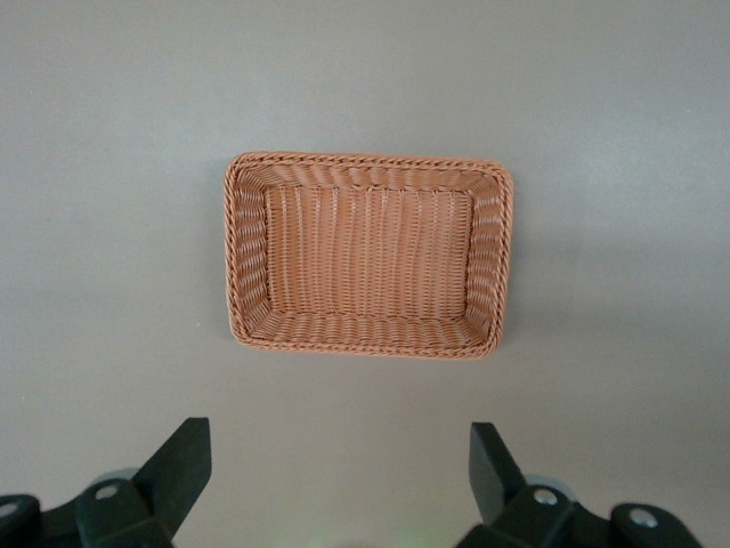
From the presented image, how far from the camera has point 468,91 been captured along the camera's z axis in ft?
1.834

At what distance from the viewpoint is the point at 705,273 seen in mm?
593

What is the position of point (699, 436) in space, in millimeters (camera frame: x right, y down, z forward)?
(483, 230, 639)

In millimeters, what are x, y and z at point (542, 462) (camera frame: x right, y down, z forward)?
(259, 274, 655)

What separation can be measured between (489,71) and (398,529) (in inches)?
26.48

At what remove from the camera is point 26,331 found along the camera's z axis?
0.642m

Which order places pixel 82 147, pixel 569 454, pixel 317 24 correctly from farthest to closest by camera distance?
pixel 569 454 > pixel 82 147 > pixel 317 24

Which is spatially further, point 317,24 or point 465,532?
point 465,532

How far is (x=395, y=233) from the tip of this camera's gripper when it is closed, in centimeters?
44.8

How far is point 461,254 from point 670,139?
30.1 centimetres

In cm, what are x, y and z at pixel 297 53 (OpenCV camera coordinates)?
(-9.1, -28.6, 55.7)

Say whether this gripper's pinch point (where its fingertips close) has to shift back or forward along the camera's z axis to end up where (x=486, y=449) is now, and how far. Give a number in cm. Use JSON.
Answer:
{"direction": "back", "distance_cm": 3.6}

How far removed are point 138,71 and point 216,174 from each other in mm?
161

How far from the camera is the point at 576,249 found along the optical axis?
593 mm

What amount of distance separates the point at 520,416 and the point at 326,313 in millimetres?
319

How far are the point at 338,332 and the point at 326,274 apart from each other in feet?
0.268

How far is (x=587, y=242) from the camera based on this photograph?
0.591m

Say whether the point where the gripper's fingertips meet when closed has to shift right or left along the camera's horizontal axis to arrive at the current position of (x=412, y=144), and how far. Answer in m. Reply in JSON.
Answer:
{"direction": "right", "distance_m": 0.067}

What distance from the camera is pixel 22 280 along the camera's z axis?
62.7 cm

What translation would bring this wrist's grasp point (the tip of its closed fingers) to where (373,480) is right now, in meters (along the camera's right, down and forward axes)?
(0.018, 0.243, 0.506)

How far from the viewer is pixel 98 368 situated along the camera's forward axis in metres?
0.649

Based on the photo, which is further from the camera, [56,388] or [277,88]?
[56,388]

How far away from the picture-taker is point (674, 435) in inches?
25.21

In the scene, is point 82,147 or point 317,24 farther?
point 82,147

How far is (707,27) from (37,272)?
93.7cm

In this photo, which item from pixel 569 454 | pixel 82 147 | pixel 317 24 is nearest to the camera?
pixel 317 24

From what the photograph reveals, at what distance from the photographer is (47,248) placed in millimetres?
616
